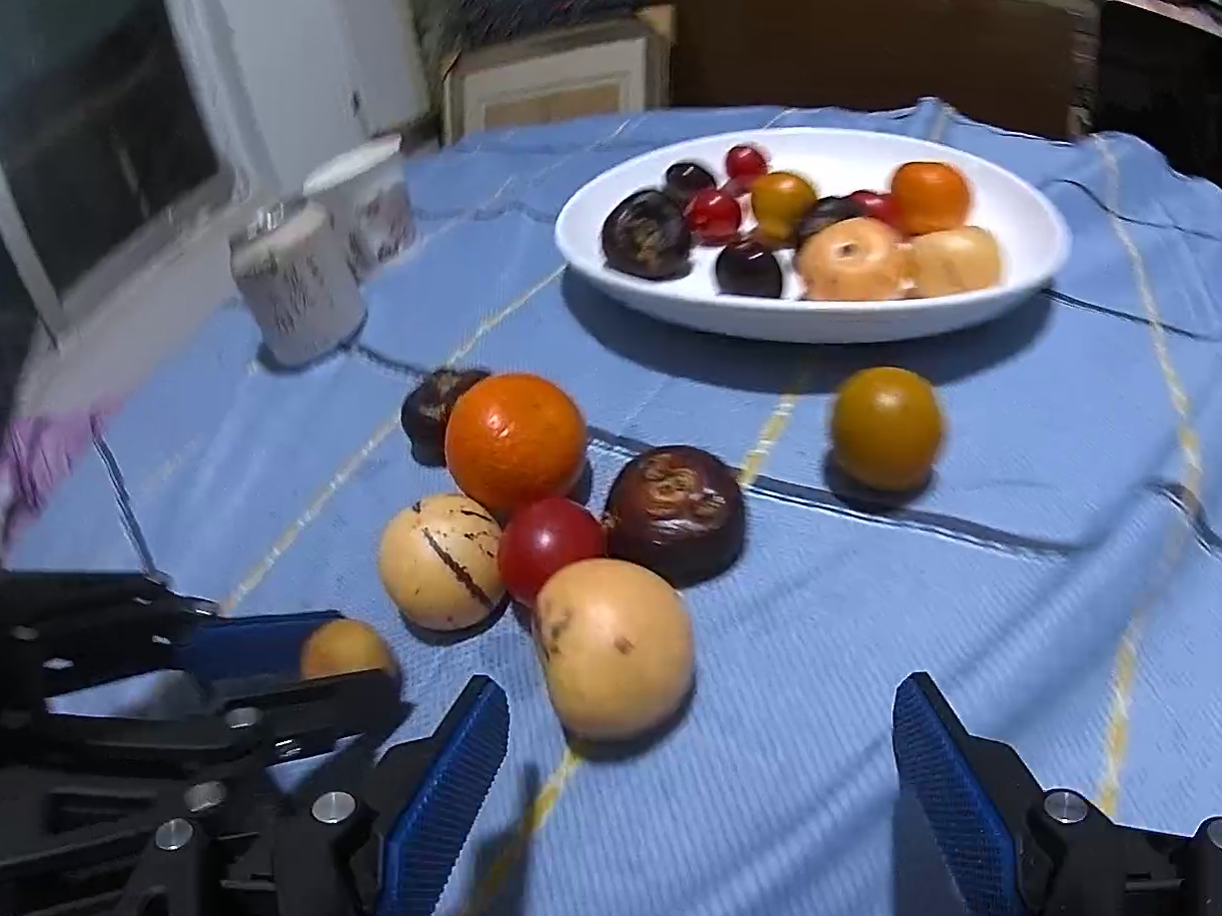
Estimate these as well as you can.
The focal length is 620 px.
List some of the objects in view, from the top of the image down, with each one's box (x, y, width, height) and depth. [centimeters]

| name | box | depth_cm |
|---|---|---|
| white oval plate | [555, 128, 515, 216] | 25.1 |
| white cup | [303, 135, 113, 142] | 30.7 |
| red cherry tomato | [724, 145, 45, 35] | 32.7 |
| dark brown round fruit | [663, 161, 54, 46] | 31.8 |
| red cherry tomato | [684, 188, 58, 57] | 28.1 |
| red cherry tomato | [848, 190, 55, 43] | 26.5 |
| dark brown round fruit | [602, 190, 90, 90] | 25.9 |
| dark brown round fruit | [795, 197, 71, 51] | 25.4 |
| pale yellow round fruit | [795, 217, 116, 84] | 21.9 |
| pale yellow round fruit | [909, 226, 93, 72] | 20.9 |
| dark brown round fruit | [714, 239, 70, 60] | 23.2 |
| dark brown round fruit | [401, 368, 89, 98] | 20.8 |
| dark brown round fruit | [603, 446, 142, 139] | 16.6 |
| pale yellow round fruit | [378, 494, 128, 137] | 15.4 |
| red cherry tomato | [498, 498, 110, 109] | 15.6 |
| pale yellow round fruit | [534, 558, 160, 183] | 12.7 |

